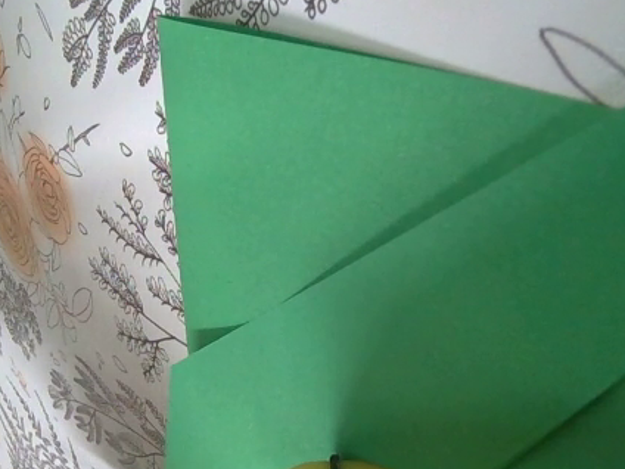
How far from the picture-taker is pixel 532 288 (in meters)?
0.057

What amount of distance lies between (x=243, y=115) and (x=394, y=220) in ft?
0.091

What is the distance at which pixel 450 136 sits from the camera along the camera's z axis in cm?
6.0

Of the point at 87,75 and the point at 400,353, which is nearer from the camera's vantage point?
the point at 400,353

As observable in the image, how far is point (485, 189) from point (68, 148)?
0.107 metres

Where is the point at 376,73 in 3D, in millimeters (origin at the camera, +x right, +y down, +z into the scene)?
(7, -18, 64)

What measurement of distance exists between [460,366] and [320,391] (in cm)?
2.7

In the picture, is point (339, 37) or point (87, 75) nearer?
point (339, 37)

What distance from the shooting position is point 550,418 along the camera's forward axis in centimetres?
6.0

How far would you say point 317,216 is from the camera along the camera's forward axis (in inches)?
3.05

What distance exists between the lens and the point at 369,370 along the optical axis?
7.8cm

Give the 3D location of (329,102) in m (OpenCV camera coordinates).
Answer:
(0.002, -0.016, 0.070)

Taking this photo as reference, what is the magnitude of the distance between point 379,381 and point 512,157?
3.6cm

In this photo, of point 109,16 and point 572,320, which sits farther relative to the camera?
point 109,16

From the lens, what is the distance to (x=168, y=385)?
0.121 m

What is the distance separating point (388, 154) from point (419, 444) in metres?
0.038

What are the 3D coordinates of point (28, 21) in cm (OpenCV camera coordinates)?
(-6.2, -4.7, 13.0)

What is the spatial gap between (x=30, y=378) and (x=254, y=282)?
18.0 cm

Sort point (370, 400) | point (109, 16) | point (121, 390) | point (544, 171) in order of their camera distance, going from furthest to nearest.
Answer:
point (121, 390), point (109, 16), point (370, 400), point (544, 171)

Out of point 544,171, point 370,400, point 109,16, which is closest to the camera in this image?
point 544,171

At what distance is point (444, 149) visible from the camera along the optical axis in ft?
0.200

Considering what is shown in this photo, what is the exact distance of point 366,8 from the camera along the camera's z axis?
64 millimetres

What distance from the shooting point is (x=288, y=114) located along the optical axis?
2.97 inches
